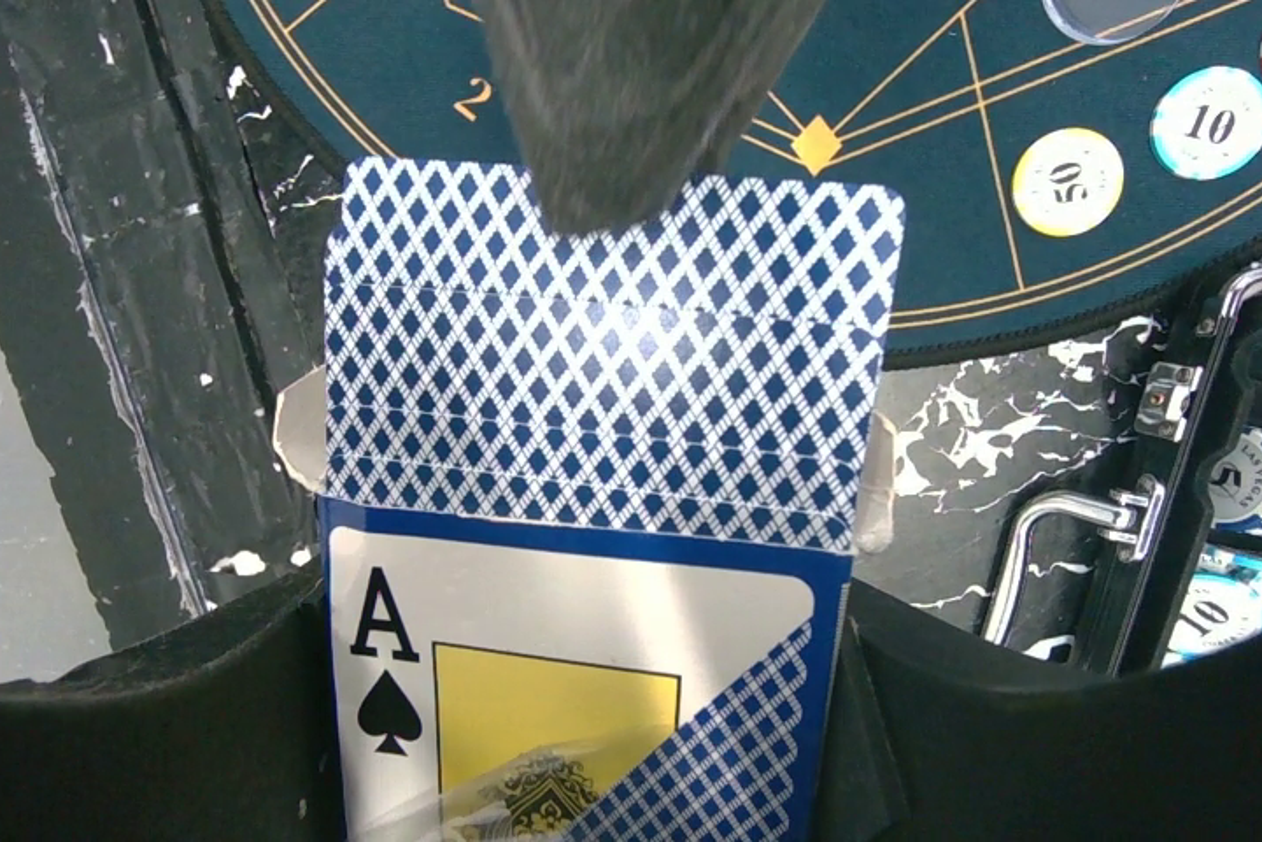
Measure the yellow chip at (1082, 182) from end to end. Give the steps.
Physical size ≈ 4.1 cm
Opposite edges: (1012, 182), (1122, 182)
Size in the image = 1122 - 1012 = 110 px
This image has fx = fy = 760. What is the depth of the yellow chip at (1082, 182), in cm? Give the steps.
Distance from the camera = focal length × physical size / size in the image = 760 × 4.1 / 110 = 28.3 cm
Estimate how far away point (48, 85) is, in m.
0.34
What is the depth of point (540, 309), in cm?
8.3
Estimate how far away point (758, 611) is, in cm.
8.4
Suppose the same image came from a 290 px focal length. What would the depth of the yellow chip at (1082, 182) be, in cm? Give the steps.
Distance from the camera = focal length × physical size / size in the image = 290 × 4.1 / 110 = 10.8 cm
